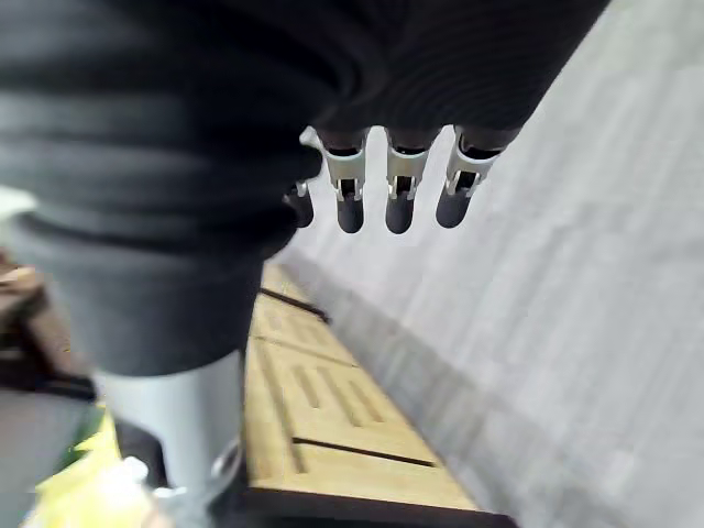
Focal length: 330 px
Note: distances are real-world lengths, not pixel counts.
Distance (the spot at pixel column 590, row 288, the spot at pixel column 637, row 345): 141 mm
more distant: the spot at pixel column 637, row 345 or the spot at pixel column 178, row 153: The spot at pixel column 637, row 345
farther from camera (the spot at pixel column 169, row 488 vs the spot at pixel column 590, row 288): The spot at pixel column 590, row 288
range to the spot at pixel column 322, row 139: 122 mm
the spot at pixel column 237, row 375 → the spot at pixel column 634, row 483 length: 742 mm
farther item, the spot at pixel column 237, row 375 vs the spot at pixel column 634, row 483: The spot at pixel column 634, row 483
